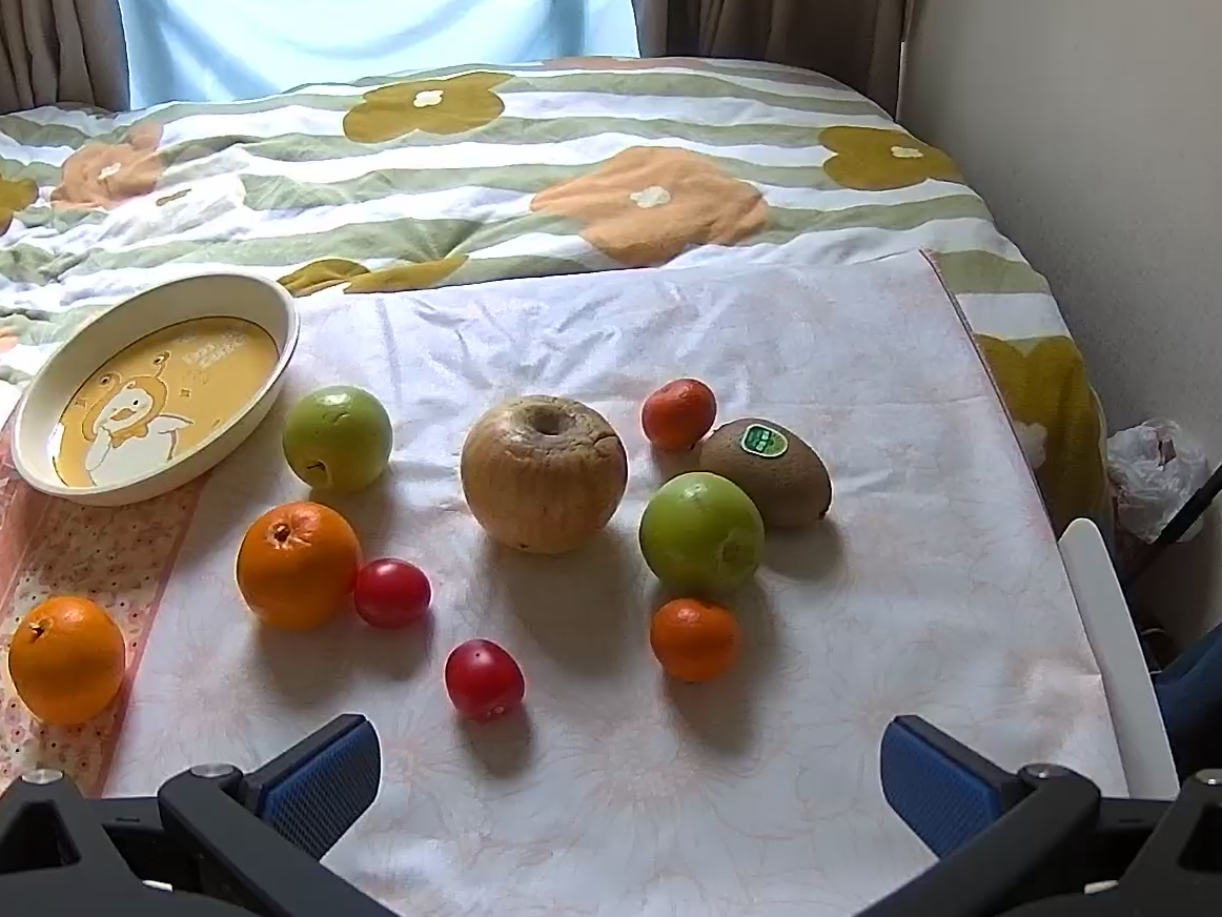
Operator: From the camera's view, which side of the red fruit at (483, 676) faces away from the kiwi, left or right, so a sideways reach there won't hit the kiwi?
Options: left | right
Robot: left
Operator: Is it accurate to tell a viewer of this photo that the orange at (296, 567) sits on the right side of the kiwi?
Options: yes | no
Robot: no
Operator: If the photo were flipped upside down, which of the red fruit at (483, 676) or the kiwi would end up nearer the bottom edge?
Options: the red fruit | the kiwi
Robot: the kiwi
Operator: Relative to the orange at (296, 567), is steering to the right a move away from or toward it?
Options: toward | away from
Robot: away from
